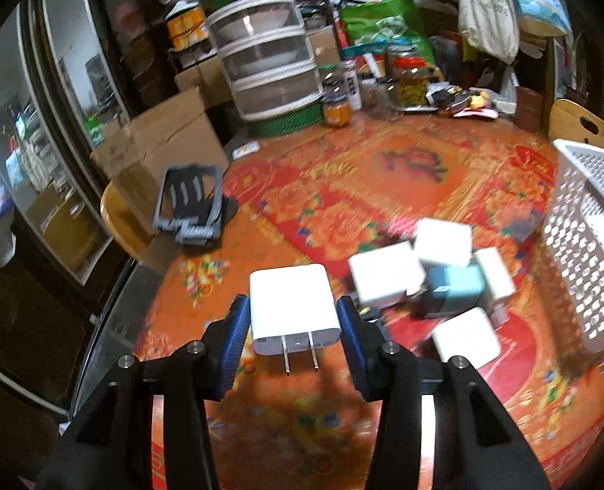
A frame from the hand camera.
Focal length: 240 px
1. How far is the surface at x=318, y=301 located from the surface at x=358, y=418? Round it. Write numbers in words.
five inches
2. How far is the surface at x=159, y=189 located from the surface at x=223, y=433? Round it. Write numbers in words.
thirteen inches
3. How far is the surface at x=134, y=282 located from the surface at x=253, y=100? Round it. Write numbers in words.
twenty inches
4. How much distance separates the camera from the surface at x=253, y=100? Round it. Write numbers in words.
twenty-one inches
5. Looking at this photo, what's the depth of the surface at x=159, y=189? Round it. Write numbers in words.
twelve inches
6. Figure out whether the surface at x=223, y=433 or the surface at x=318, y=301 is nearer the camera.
the surface at x=318, y=301
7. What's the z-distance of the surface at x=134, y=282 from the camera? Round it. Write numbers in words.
thirteen inches
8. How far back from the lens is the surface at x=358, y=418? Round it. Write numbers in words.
six inches
